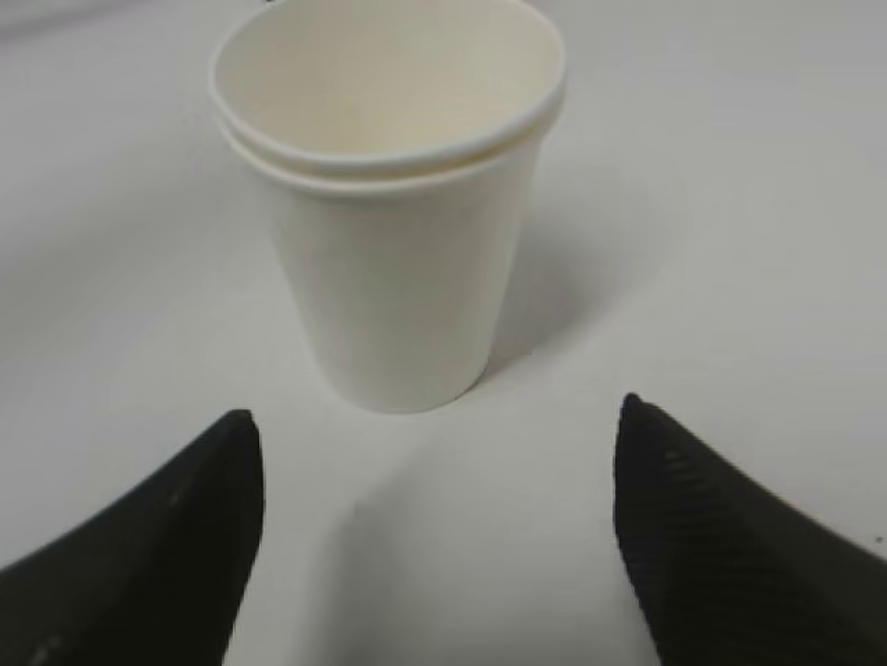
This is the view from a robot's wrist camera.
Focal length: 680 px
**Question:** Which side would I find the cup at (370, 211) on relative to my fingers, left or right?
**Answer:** left

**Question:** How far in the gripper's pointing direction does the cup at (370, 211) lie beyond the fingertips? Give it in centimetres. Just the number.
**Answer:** 2.4

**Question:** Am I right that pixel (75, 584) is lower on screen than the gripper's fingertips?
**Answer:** yes

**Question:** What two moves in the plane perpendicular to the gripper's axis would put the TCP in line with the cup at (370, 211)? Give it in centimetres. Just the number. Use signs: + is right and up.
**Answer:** [-1.2, 3.7]

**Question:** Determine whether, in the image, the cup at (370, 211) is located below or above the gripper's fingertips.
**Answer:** above

